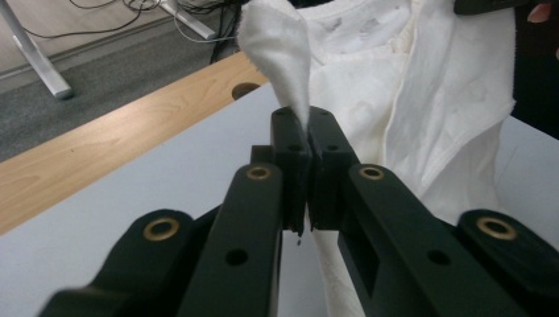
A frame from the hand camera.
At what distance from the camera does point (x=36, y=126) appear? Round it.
Point (x=36, y=126) sits about 107 cm away.
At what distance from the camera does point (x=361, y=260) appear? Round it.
Point (x=361, y=260) sits about 8 cm away.
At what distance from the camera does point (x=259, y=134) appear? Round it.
Point (x=259, y=134) sits about 33 cm away.
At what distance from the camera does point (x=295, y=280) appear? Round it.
Point (x=295, y=280) sits about 24 cm away.
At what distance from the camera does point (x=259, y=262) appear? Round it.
Point (x=259, y=262) sits about 5 cm away.
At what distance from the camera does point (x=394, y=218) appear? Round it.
Point (x=394, y=218) sits about 6 cm away.
